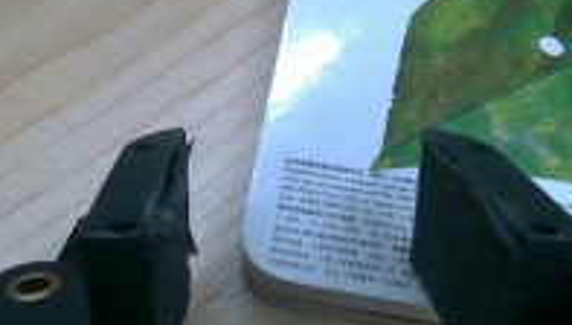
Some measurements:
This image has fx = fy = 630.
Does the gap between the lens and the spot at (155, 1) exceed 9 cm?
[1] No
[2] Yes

2

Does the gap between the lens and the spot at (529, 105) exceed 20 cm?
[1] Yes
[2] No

2

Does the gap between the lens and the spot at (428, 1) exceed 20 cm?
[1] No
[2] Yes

1

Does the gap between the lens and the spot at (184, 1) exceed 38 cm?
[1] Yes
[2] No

2

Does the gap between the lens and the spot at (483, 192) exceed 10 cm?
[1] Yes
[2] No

2

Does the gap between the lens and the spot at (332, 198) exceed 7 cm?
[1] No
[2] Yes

2

